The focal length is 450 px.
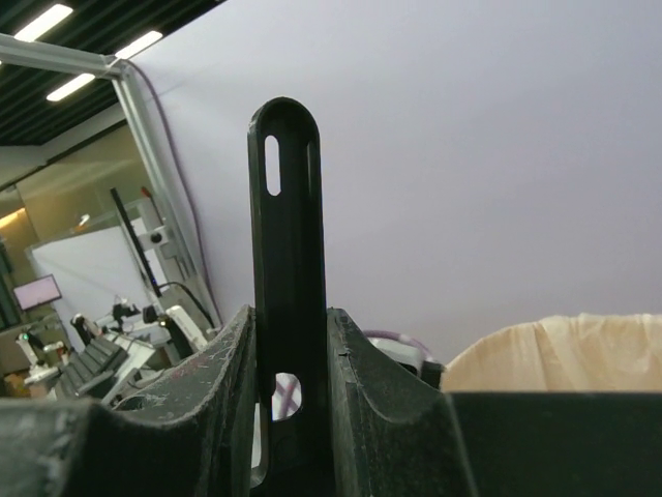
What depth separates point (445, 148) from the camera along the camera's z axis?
0.721 meters

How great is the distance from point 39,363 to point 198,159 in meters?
2.946

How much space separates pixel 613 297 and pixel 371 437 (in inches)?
29.95

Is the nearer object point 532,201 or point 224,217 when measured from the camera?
point 532,201

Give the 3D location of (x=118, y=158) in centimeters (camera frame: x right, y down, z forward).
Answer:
(-199.0, -83.6, 408.4)

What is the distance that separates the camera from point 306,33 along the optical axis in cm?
75.1

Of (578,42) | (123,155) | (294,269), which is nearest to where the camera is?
(294,269)

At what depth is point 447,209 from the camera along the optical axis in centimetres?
74.0

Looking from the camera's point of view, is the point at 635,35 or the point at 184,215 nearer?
the point at 635,35

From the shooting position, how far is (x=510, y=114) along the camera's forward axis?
0.682 m

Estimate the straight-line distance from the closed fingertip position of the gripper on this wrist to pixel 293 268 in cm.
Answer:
2.4

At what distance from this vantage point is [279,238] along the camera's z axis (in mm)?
130

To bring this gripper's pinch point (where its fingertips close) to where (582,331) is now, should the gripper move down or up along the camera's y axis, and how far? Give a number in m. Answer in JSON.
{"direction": "down", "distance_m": 0.075}

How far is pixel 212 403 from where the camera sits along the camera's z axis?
0.235ft

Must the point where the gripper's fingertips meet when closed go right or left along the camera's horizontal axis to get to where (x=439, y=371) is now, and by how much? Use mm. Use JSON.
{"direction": "right", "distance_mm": 92}

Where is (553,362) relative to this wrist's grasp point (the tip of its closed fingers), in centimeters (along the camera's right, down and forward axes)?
(28.1, 11.7, 40.3)

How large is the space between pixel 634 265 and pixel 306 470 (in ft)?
2.344

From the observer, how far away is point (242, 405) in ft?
0.304

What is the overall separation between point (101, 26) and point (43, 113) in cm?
146.4

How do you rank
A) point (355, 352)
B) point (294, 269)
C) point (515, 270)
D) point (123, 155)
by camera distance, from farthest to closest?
point (123, 155) > point (515, 270) > point (294, 269) > point (355, 352)

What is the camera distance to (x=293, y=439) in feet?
0.407

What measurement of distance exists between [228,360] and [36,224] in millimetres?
5267

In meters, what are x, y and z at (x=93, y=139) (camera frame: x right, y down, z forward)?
(-2.247, -1.032, 4.113)

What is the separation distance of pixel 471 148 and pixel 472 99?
73 mm

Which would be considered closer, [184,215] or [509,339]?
[509,339]

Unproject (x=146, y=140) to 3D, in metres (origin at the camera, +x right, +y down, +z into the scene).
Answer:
(-0.366, -0.214, 0.868)

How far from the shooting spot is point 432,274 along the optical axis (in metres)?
0.771
